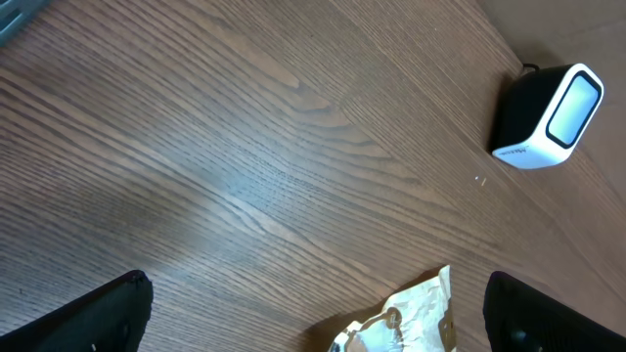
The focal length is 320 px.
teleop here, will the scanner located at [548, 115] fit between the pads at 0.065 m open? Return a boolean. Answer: false
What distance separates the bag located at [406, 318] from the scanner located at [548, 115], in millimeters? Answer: around 290 mm
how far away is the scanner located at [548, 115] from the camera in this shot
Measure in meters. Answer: around 0.374 m
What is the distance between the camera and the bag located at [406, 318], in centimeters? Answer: around 34.7 cm
